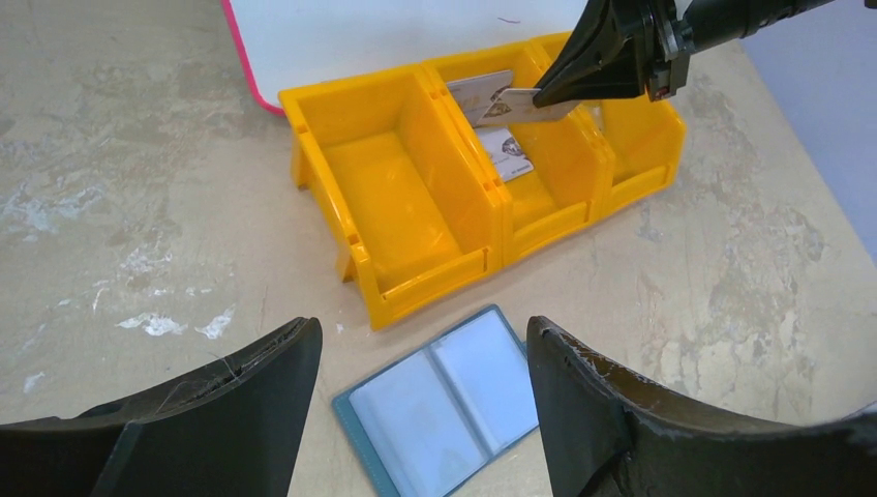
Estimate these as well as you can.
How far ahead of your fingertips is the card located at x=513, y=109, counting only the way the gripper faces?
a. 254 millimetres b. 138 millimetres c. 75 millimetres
a

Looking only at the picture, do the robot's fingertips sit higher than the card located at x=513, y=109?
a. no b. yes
a

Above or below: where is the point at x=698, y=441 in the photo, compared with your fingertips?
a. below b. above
a

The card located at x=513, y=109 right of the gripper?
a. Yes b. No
a

